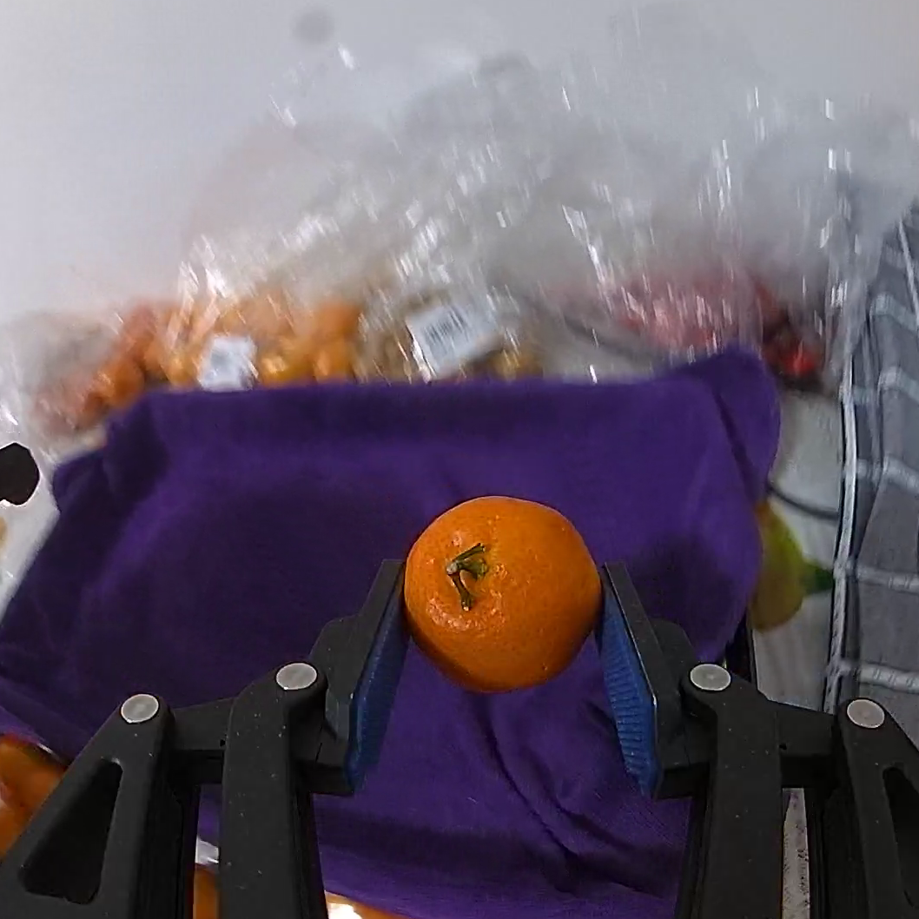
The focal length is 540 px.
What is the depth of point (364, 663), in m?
0.082
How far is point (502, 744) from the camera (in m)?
0.157
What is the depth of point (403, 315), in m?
0.296
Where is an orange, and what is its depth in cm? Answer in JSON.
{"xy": [504, 594], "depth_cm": 9.4}
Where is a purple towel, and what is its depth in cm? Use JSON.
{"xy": [224, 524], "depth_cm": 24.6}
